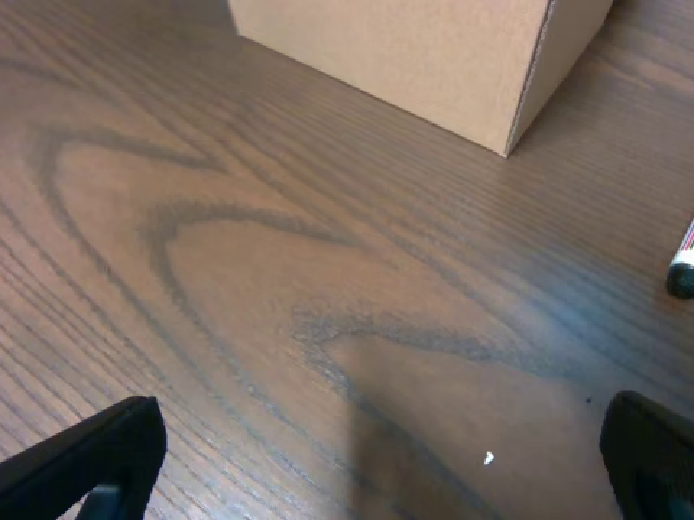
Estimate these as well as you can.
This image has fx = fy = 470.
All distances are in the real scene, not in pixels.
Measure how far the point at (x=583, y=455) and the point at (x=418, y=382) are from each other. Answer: 6.6 centimetres
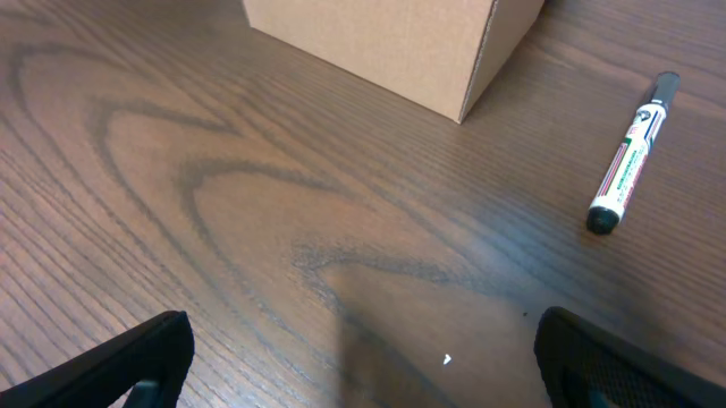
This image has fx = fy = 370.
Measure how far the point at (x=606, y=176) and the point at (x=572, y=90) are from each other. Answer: 8.1 centimetres
